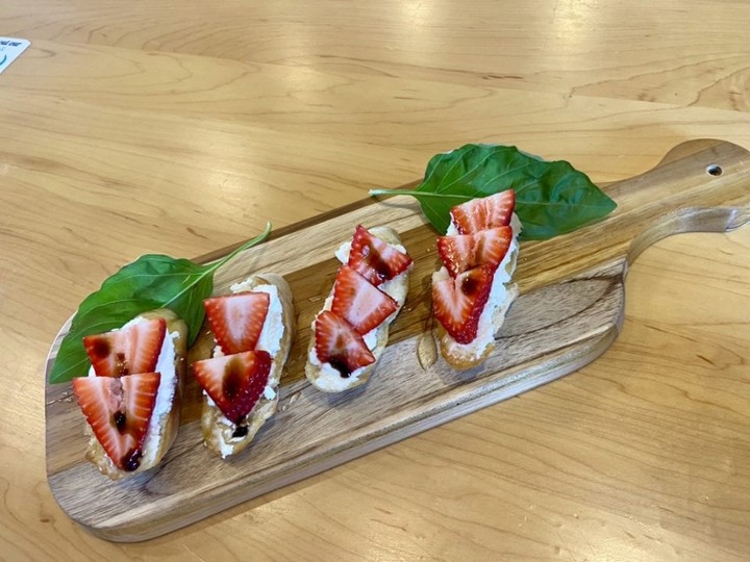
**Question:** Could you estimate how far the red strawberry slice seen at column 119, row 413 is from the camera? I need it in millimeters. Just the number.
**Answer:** 344

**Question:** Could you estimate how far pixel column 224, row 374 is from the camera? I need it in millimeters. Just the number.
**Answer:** 346

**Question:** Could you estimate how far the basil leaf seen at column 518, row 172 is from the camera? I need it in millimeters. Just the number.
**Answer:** 376

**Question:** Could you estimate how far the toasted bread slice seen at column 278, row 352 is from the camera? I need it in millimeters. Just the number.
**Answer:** 359

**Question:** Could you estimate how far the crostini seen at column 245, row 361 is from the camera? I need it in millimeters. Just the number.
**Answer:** 345

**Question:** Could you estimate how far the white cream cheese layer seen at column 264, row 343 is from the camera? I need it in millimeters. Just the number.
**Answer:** 356

